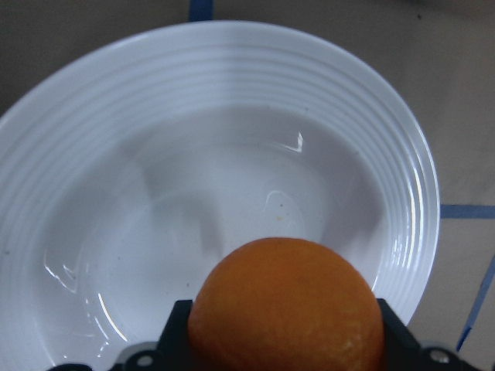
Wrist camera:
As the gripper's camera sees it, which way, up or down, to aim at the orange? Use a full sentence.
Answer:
For the fingers to point right at the orange, the wrist-cam view says move up.
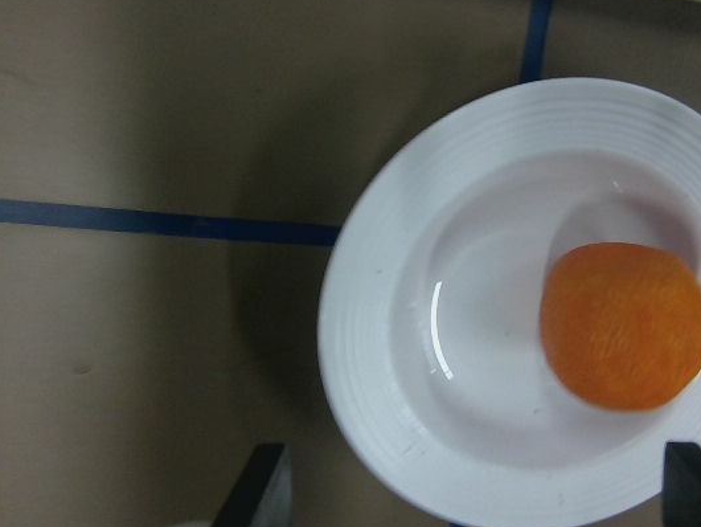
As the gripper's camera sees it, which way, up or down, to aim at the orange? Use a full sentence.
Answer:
For the fingers to point right at the orange, the wrist-cam view says move up.
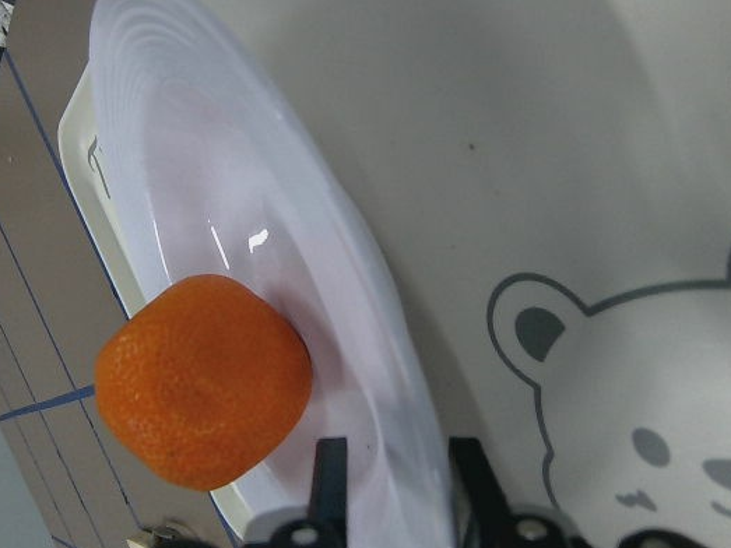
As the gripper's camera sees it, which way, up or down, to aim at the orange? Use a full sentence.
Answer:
For the fingers to point right at the orange, the wrist-cam view says move up.
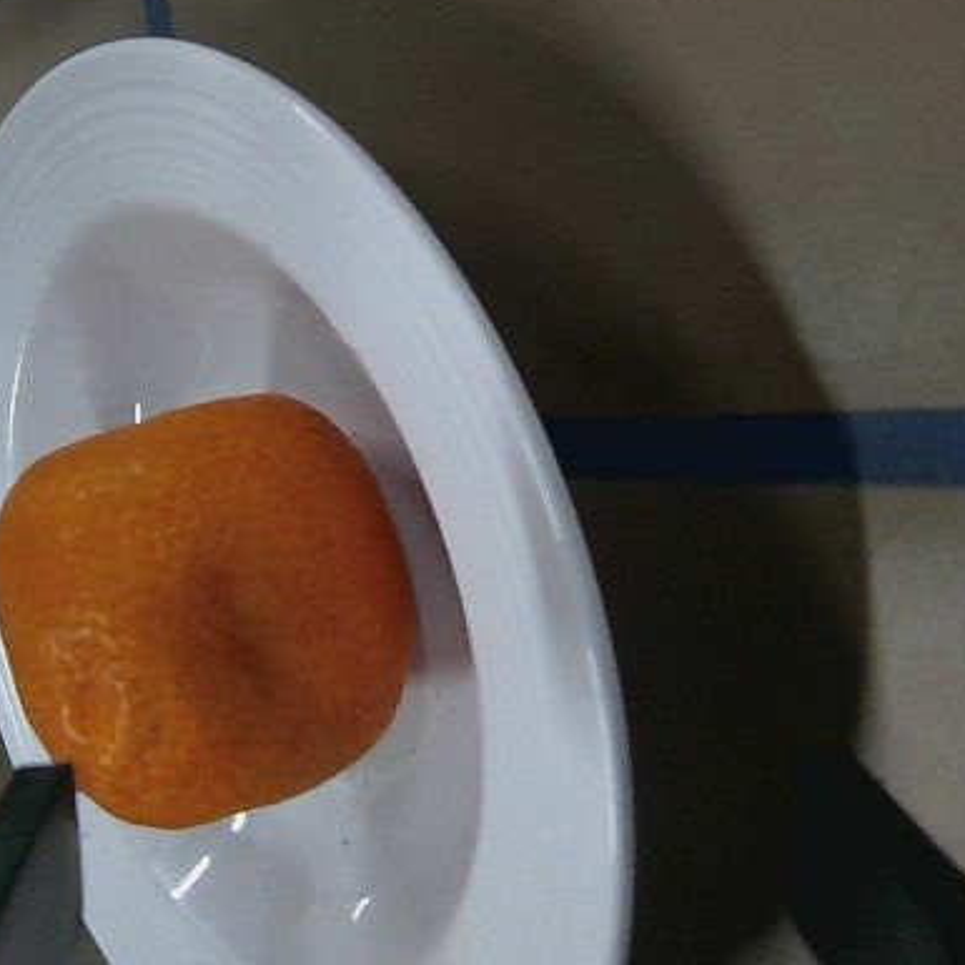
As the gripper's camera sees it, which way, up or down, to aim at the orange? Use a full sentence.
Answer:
For the fingers to point right at the orange, the wrist-cam view says move up.
